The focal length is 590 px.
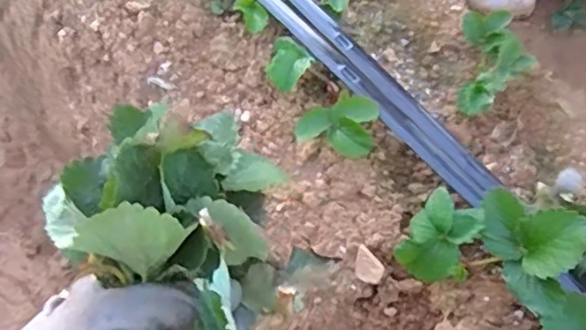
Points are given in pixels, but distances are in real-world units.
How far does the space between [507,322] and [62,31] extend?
0.618 m

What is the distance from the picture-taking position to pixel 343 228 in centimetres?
53.6

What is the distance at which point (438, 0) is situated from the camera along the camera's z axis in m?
0.658

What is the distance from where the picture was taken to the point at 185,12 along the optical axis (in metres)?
0.665

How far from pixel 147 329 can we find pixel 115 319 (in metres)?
0.015

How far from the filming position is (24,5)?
0.846 m

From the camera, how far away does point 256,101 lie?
62.3cm

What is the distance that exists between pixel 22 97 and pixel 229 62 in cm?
46.6

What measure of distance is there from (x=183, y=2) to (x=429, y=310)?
0.422 m

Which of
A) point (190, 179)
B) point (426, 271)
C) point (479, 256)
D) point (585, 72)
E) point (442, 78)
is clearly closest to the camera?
point (190, 179)

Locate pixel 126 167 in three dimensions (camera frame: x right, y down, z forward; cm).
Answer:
(-7.6, 0.0, 28.8)

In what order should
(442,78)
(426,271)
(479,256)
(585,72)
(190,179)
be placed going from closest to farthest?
(190,179), (426,271), (479,256), (442,78), (585,72)

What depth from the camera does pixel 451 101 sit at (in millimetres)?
595

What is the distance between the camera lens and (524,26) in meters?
0.982

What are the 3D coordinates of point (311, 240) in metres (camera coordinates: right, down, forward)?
(0.018, 0.067, 0.545)

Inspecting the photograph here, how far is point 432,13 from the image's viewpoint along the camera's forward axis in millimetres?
642

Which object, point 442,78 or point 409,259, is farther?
point 442,78

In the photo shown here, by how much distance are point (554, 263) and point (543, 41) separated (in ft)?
2.202

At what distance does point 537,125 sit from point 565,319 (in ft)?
0.689

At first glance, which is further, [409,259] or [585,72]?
[585,72]

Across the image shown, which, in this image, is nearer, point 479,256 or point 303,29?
point 479,256

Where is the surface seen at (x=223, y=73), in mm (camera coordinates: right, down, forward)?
(-72, -98, 636)

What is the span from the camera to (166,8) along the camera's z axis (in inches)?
26.54
